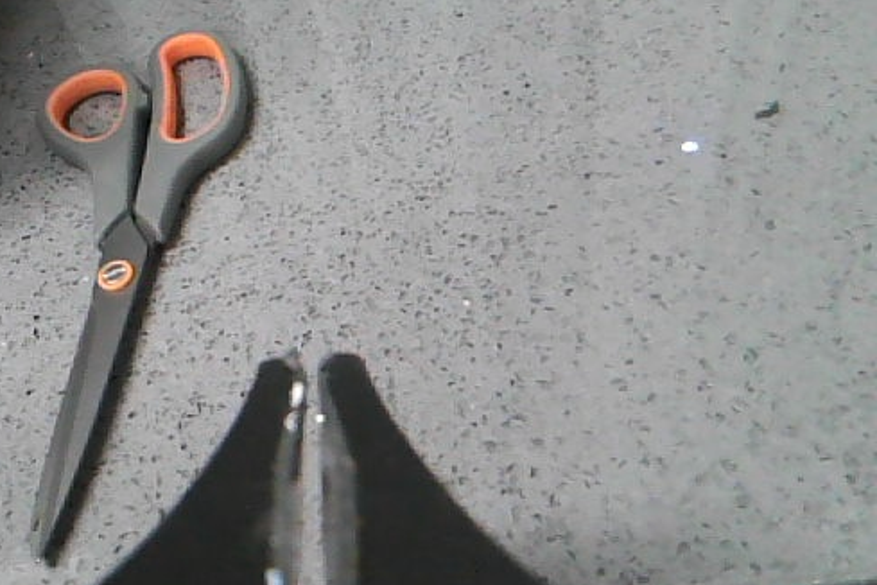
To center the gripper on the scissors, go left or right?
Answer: left
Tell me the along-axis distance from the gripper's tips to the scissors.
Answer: 7.3 inches
